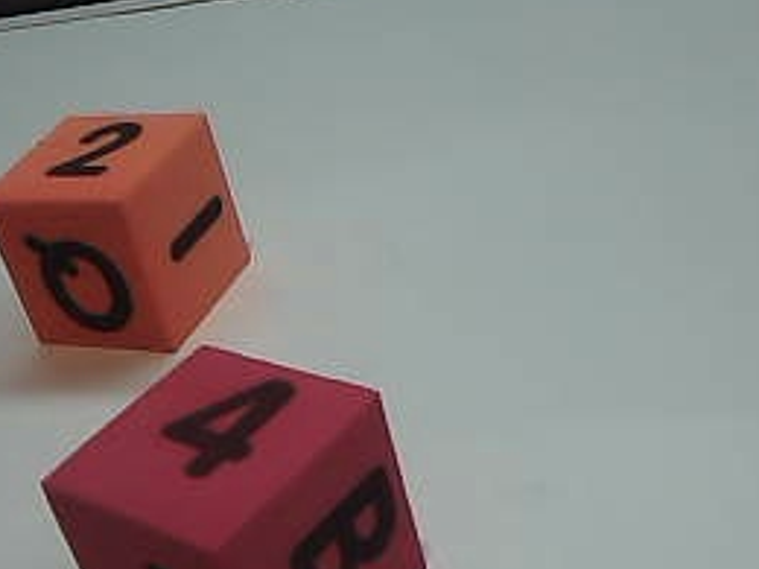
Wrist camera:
In the real world, how wide is the orange block at (118, 231)? Answer: 69 mm
Need depth of the pinkish-red block at (234, 517) from the camera. Answer: 243 mm
